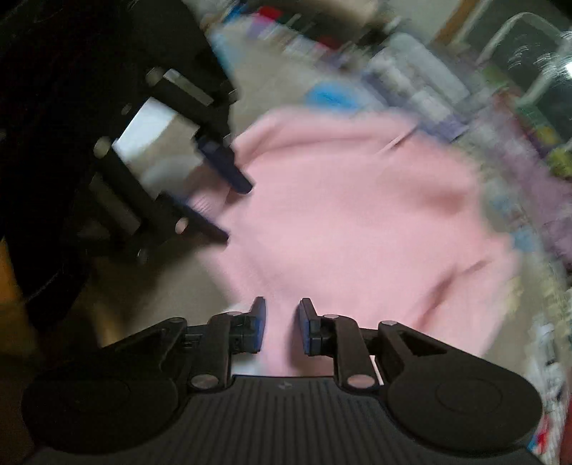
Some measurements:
Comparing pixel [256, 247] with pixel [87, 139], the object at greater depth is pixel [256, 247].
Comparing pixel [129, 187] with pixel [296, 170], the object at greater depth is pixel [296, 170].
Comparing pixel [147, 158] with pixel [240, 421], the object at greater depth is pixel [147, 158].
Measured from the camera, pixel [340, 149] is 233mm away.
The actual distance between pixel [129, 187] and pixel [240, 421] is close to 94mm.
A string stretched from pixel [340, 149] to pixel [296, 170] would measure 56mm.
